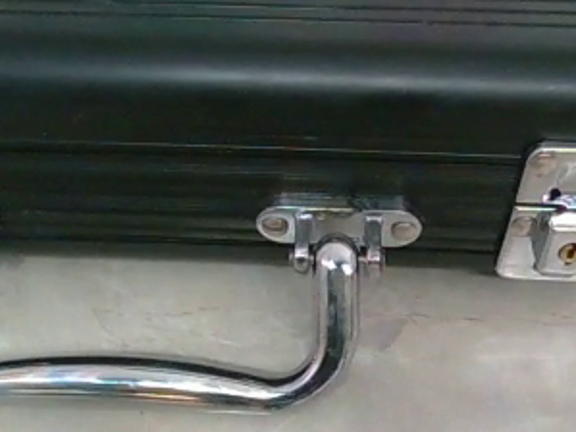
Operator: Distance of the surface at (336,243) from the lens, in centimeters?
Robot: Approx. 16.0 centimeters.
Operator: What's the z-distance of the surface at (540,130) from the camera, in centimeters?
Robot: Approx. 14.7 centimeters.
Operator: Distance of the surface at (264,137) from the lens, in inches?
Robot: Approx. 6.0 inches.
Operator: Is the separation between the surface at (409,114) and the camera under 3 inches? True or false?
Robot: False.
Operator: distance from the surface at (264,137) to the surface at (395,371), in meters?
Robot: Approx. 0.063 meters.
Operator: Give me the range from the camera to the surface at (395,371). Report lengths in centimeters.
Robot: Approx. 17.3 centimeters.
